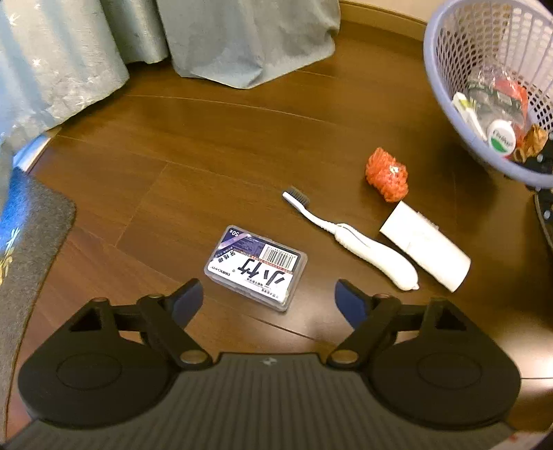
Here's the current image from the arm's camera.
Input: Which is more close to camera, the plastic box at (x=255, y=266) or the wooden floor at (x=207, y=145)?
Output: plastic box
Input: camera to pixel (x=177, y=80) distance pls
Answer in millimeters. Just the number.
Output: 446
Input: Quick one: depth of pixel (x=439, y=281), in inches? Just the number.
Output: 8.8
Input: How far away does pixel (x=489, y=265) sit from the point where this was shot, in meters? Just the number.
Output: 0.226
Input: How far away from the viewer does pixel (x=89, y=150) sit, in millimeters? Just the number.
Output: 394
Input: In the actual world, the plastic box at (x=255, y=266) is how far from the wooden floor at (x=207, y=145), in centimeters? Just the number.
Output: 20.9
